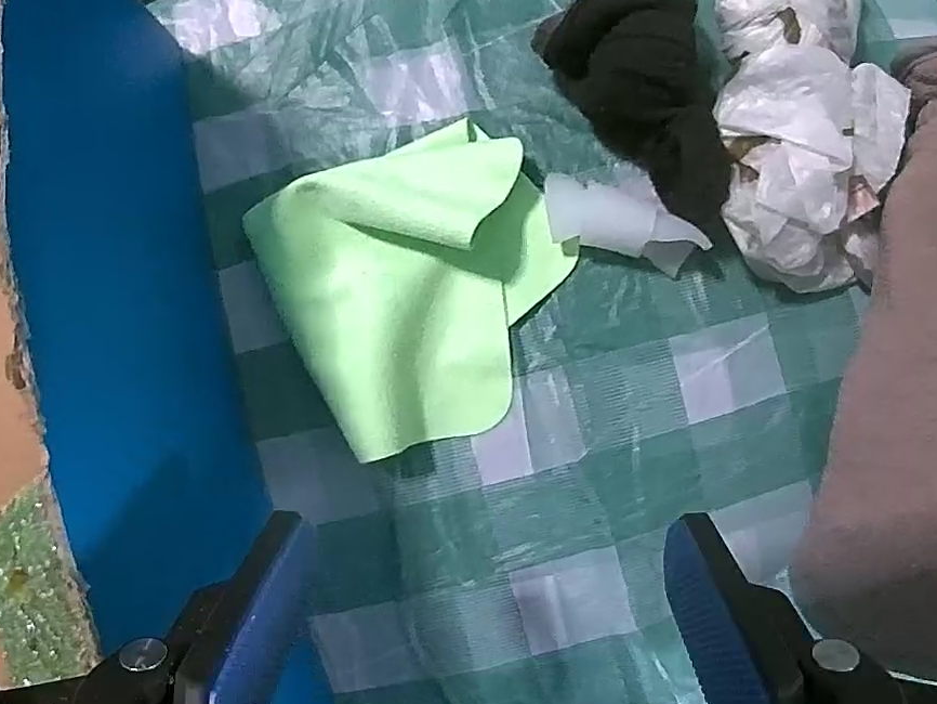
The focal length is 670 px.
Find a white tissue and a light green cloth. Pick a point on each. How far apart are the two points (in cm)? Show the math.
White tissue: at (625, 217), depth ≈ 19.6 cm
Light green cloth: at (403, 266), depth ≈ 20.2 cm
Difference across the image ≈ 6.9 cm
Depth difference = 20.2 - 19.6 = 0.6 cm
Total distance = √(difference across the image² + depth difference²) = √(6.9² + 0.6²) = 6.9 cm
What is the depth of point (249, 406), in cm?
21.1
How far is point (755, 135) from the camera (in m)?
0.183
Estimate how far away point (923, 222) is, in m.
0.172
